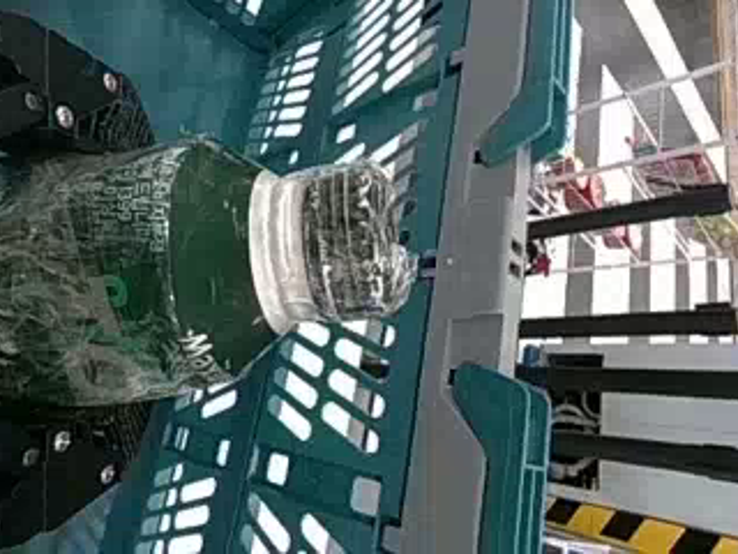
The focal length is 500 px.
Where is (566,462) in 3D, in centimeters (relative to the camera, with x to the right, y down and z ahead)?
(69.9, 66.2, 182.0)

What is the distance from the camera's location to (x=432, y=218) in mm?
198

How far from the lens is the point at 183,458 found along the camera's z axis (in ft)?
0.903

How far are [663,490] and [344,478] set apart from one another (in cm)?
175.6

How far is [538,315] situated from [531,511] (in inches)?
89.03

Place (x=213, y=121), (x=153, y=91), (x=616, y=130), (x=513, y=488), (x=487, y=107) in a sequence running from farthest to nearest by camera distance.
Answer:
(x=616, y=130)
(x=213, y=121)
(x=153, y=91)
(x=487, y=107)
(x=513, y=488)

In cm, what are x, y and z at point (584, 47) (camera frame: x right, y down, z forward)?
(131.9, -141.2, 312.8)

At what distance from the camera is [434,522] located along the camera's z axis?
0.153 metres

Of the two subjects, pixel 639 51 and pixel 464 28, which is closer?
pixel 464 28

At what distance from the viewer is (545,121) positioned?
0.177m

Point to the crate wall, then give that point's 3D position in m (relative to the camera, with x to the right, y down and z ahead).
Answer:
(476,255), at (0.037, -0.008, 0.176)

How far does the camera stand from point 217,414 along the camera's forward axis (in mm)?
260

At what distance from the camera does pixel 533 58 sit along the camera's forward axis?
191 mm

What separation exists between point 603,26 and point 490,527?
3.996 meters

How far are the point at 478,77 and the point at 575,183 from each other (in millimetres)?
1617

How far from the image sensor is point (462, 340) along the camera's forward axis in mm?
169

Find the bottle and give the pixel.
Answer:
[220, 248]

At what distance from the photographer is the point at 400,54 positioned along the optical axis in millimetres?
254

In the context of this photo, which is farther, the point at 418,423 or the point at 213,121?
the point at 213,121
